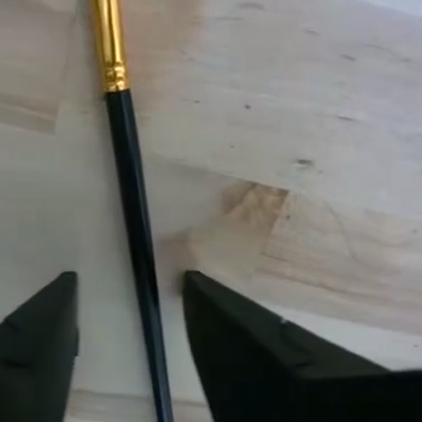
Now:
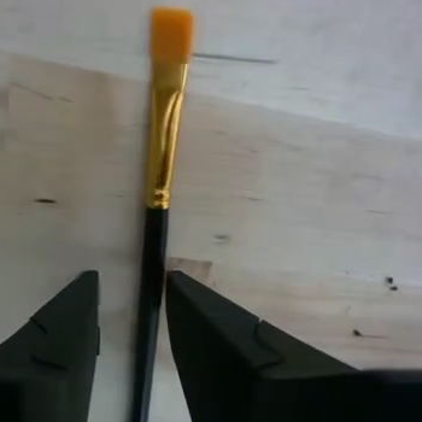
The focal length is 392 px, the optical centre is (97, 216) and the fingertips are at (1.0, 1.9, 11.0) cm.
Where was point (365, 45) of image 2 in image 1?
out of view
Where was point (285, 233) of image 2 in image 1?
[378, 164]
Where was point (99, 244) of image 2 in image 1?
[168, 155]
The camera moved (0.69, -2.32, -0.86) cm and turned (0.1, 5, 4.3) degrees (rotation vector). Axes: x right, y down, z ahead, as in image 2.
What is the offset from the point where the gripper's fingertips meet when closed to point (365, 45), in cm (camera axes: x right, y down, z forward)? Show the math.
Same point in image 1: out of view, so can't triangulate
Depth by eye ≈ 9.6 cm
Right of the camera = (x − centre x) × depth ÷ focal length = (365 − 97) × 9.6 ÷ 392 = 6.6 cm
Down from the camera = (y − centre y) × depth ÷ focal length = (45 − 216) × 9.6 ÷ 392 = -4.2 cm
From the fingertips = (right, down, depth) − fingertips = (6.6, -4.2, 9.6) − (1.0, 1.9, 11.0) = (5.6, -6.1, -1.4) cm
Between the fingers? no
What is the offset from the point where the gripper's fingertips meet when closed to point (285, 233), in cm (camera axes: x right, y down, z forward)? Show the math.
Same point in image 1: (378, 164)
Lens distortion: small
Without the rotation = (378, 164) rotated by (-0.1, -5, -4.3) degrees = (325, 149)
Disparity in y = 149 − 233 = -84 px
Pixels from centre = 149 − 216 = -67 px
Depth = (focal length × move down − pixels from centre × move ahead) ÷ disparity = (392 × (-2.32) − (-67) × (-0.86)) ÷ (-84) = (-909.44 − 57.62) ÷ (-84) = -967.06 ÷ (-84) = 11.5 cm
Right of the camera = (x − centre x) × depth ÷ focal length = (285 − 97) × 11.5 ÷ 392 = 5.5 cm
Down from the camera = (y − centre y) × depth ÷ focal length = (233 − 216) × 11.5 ÷ 392 = 0.5 cm
From the fingertips = (right, down, depth) − fingertips = (5.5, 0.5, 11.5) − (1.0, 1.9, 11.0) = (4.5, -1.4, 0.5) cm
Between the fingers? maybe
